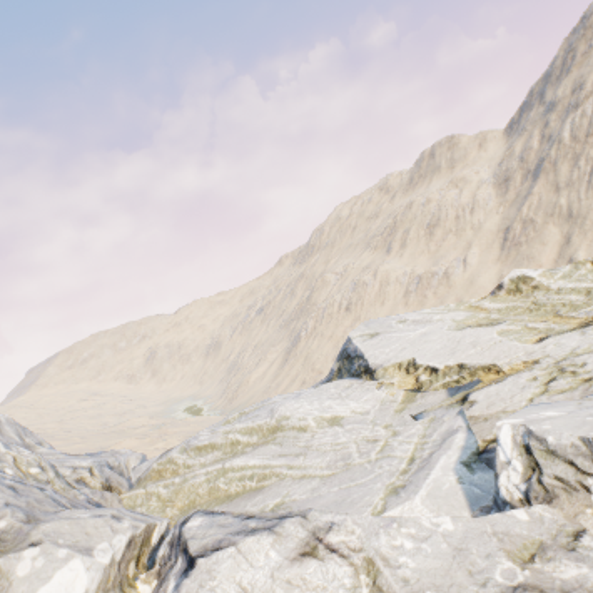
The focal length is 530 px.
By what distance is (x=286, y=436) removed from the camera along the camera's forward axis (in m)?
14.0

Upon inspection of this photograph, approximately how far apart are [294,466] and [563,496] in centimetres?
695

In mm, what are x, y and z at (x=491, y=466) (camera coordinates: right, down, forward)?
(3872, 3390, 10103)

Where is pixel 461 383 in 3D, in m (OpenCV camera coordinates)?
(4.33, 2.31, 13.58)

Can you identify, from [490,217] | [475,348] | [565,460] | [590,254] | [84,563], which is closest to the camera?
[84,563]

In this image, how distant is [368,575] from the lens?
5896 mm

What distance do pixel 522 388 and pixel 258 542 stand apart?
805 centimetres

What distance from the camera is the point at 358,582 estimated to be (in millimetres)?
5876

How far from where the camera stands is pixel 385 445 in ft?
38.6

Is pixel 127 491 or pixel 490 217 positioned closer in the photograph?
pixel 127 491

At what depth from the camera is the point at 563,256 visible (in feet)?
169

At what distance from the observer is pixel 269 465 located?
513 inches

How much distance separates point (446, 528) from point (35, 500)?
6.72 meters

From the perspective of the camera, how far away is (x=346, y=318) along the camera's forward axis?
3098 inches

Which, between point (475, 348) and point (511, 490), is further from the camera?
point (475, 348)

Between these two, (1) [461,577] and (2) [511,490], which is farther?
(2) [511,490]

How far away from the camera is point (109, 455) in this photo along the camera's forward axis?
2348 cm

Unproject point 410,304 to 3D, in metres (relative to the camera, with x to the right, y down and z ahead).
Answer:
(14.95, 1.40, 69.07)

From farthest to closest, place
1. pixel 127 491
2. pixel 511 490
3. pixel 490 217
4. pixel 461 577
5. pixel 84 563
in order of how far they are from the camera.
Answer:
pixel 490 217 → pixel 127 491 → pixel 511 490 → pixel 84 563 → pixel 461 577

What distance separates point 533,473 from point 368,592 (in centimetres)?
300

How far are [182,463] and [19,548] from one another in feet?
30.9

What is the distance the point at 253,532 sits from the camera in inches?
253

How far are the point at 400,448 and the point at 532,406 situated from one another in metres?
3.45
